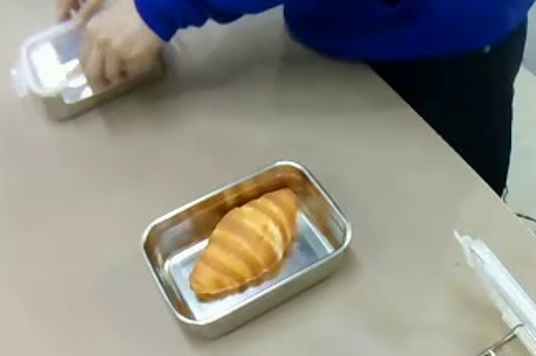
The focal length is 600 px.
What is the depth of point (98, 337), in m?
0.554
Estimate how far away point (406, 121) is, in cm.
72.1
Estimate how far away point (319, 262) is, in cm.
56.1
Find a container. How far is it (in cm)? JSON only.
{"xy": [175, 238], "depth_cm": 59.1}
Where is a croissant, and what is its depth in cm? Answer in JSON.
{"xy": [249, 244], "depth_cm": 57.2}
